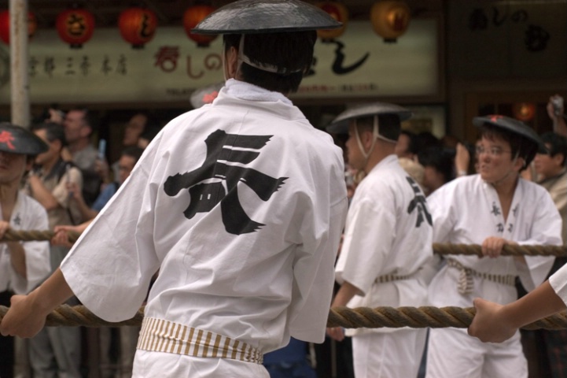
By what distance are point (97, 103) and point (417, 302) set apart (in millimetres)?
12561

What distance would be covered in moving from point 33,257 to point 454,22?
10.2 metres

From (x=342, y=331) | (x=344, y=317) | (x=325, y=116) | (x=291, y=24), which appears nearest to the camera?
(x=291, y=24)

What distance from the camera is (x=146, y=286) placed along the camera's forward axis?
16.7 ft

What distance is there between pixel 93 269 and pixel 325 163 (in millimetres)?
688

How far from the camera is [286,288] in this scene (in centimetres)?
494

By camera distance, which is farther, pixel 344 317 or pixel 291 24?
pixel 344 317

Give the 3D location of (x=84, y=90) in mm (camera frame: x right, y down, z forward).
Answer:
(-2353, -1158, 22000)

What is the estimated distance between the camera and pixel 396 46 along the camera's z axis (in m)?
21.1

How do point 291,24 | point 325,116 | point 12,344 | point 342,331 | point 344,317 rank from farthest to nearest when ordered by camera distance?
point 325,116, point 12,344, point 342,331, point 344,317, point 291,24

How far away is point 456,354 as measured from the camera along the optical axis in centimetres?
1023

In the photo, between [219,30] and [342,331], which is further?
[342,331]

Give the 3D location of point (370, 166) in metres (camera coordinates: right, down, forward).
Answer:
(0.47, -0.12, 10.05)

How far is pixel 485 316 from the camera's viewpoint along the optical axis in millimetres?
5729

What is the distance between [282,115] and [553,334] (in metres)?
8.02

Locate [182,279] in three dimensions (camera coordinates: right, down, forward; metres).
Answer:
(-0.26, 0.23, 4.79)

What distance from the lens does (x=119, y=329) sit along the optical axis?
46.3 ft

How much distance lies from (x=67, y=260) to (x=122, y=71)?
1704 centimetres

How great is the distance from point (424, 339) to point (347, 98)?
11200 mm

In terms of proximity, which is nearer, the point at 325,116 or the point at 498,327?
the point at 498,327

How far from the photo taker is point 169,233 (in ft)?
16.0

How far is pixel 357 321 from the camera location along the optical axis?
647 centimetres

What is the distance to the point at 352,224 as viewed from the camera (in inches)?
373
